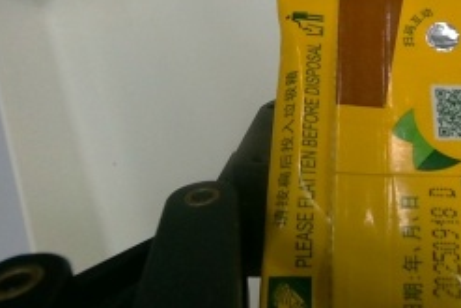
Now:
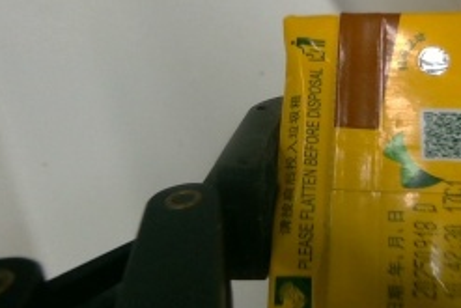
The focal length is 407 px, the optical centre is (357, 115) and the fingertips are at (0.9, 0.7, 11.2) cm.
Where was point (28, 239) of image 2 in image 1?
[100, 233]
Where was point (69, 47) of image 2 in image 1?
[136, 62]
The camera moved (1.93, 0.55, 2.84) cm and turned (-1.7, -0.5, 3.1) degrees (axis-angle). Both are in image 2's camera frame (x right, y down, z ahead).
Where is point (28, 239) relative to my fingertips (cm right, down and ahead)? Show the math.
Match in image 1: (100, 233)
Lens distortion: small
Without the rotation = (100, 233) rotated by (1.7, 0.5, -3.1) degrees = (113, 233)
Parallax in x = 113 − 28 = 85 px
Pixels from centre = 113 − 357 = -244 px
Depth = (focal length × move right − pixels from centre × move ahead) ÷ parallax = (407 × 1.93 − (-244) × 2.84) ÷ 85 = (785.51 − (-692.96)) ÷ 85 = 1478.47 ÷ 85 = 17.4 cm
Right of the camera ≈ -14.2 cm
Down from the camera ≈ 5.4 cm
From the fingertips = (right, down, depth) − fingertips = (-14.2, 5.4, 17.4) − (0.9, 0.7, 11.2) = (-15.1, 4.7, 6.2) cm
Between the fingers? no
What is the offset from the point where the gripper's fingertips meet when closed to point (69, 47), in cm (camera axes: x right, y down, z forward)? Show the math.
Match in image 1: (136, 62)
Lens distortion: small
Without the rotation = (136, 62) rotated by (1.7, 0.5, -3.1) degrees = (137, 62)
Parallax in x = 137 − 69 = 68 px
Pixels from centre = 137 − 357 = -220 px
Depth = (focal length × move right − pixels from centre × move ahead) ÷ parallax = (407 × 1.93 − (-220) × 2.84) ÷ 68 = (785.51 − (-624.8)) ÷ 68 = 1410.31 ÷ 68 = 20.7 cm
Right of the camera ≈ -14.8 cm
Down from the camera ≈ -3.5 cm
From the fingertips = (right, down, depth) − fingertips = (-14.8, -3.5, 20.7) − (0.9, 0.7, 11.2) = (-15.7, -4.2, 9.5) cm
Between the fingers? no
